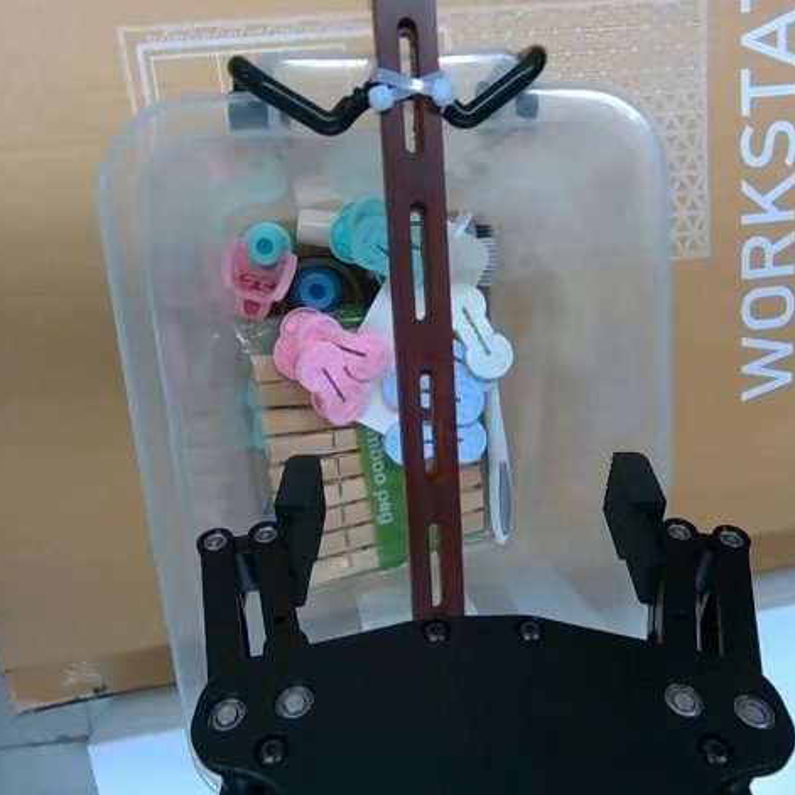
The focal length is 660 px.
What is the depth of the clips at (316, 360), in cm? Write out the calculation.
Actual size ≈ 5.2 cm
Opposite edges: (277, 341), (368, 386)
Size in the image = √((368 − 277)² + (386 − 341)²) = 102 px
Distance from the camera = focal length × actual size / size in the image = 660 × 5.2 / 102 = 33.6 cm
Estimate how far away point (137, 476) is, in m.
0.385
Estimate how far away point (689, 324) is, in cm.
41.6
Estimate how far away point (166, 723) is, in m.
0.387
